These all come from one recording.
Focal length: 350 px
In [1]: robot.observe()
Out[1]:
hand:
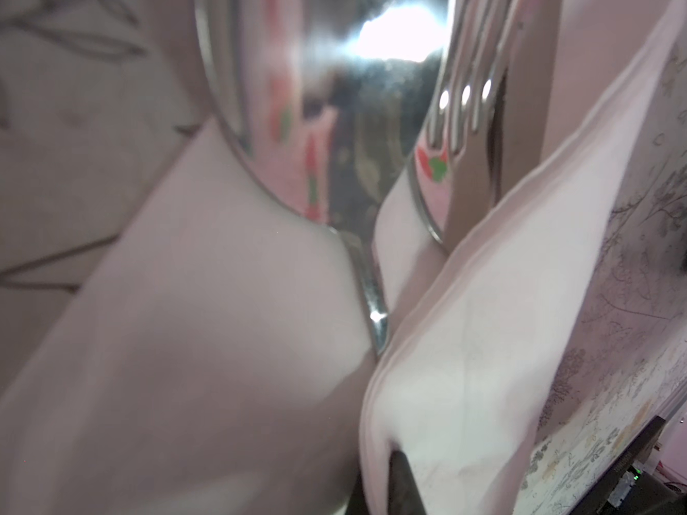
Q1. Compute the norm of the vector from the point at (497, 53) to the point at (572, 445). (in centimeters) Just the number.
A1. 24.0

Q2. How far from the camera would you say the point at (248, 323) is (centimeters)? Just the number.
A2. 6.2

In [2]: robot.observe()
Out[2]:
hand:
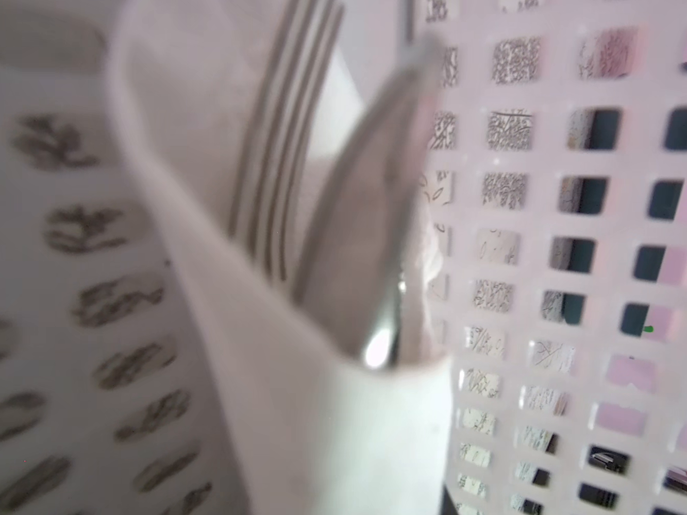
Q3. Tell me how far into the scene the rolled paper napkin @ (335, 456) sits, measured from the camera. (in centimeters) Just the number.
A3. 5.3

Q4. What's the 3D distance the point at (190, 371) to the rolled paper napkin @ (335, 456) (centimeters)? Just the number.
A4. 3.1

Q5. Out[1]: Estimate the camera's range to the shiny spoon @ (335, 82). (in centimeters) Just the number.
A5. 5.4

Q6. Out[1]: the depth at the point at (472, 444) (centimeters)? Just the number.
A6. 10.3

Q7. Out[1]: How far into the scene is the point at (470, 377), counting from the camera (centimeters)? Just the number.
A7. 9.1

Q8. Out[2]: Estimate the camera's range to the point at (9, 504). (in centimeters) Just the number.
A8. 5.2

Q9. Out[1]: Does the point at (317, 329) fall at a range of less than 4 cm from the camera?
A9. no

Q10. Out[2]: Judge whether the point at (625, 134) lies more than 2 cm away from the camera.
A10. yes

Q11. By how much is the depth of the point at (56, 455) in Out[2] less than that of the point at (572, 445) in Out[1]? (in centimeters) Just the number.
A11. 15.0

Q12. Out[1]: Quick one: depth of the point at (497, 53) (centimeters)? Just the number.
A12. 6.5

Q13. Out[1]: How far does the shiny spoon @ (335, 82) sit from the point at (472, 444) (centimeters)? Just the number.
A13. 10.3

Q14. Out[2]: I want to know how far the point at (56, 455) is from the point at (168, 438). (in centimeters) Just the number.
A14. 1.5

